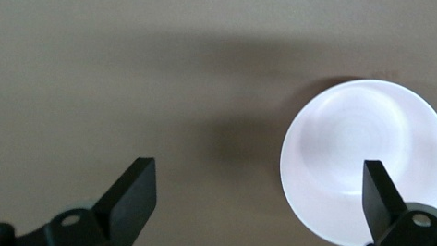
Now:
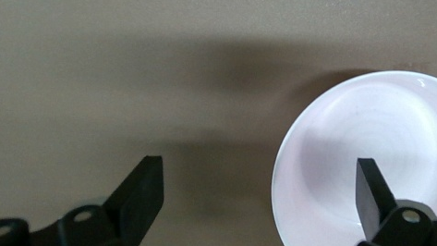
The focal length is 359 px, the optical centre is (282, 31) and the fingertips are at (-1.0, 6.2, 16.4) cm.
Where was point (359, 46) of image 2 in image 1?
[347, 57]
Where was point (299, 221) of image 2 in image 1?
[301, 191]
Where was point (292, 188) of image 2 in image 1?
[294, 165]
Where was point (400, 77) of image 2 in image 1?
[375, 83]
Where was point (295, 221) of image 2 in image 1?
[297, 191]
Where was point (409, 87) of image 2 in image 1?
[384, 90]
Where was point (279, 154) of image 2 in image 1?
[285, 140]
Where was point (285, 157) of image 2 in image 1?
[289, 141]
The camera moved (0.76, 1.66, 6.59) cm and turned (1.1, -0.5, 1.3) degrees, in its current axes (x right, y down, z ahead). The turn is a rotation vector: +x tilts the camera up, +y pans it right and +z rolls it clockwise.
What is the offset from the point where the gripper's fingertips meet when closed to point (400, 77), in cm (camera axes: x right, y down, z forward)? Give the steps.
Match in image 1: (375, 83)
Lens distortion: small
Without the rotation = (375, 83) rotated by (-1.1, 0.5, -1.3) degrees = (380, 88)
Shift in x = 380 - 400 = -20 px
Pixels from centre = 380 - 282 = 98 px
Depth = (focal length · move right - pixels from centre · move ahead) / shift = (359 · 0.76 - 98 · 6.59) / (-20) = (272.84 - 645.82) / (-20) = -372.98 / (-20) = 18.6 cm
Right of the camera = (x - centre x) · depth / focal length = (400 - 282) · 18.6 / 359 = 6.1 cm
Down from the camera = (y - centre y) · depth / focal length = (77 - 31) · 18.6 / 359 = 2.4 cm
Offset = (right, down, depth) - fingertips = (6.1, 2.4, 18.6) - (-1.0, 6.2, 16.4) = (7.1, -3.8, 2.2) cm
Between the fingers? no
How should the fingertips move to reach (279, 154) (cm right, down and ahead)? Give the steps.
Match in image 1: (285, 140)
Lens distortion: small, but the shift is too small to rely on once the turn is undone
Estimated depth ≈ 17.5 cm
Right of the camera = (x - centre x) · depth / focal length = (279 - 282) · 17.5 / 359 = -0.1 cm
Down from the camera = (y - centre y) · depth / focal length = (154 - 31) · 17.5 / 359 = 6.0 cm
Offset = (right, down, depth) - fingertips = (-0.1, 6.0, 17.5) - (-1.0, 6.2, 16.4) = (0.9, -0.2, 1.1) cm
Between the fingers? maybe
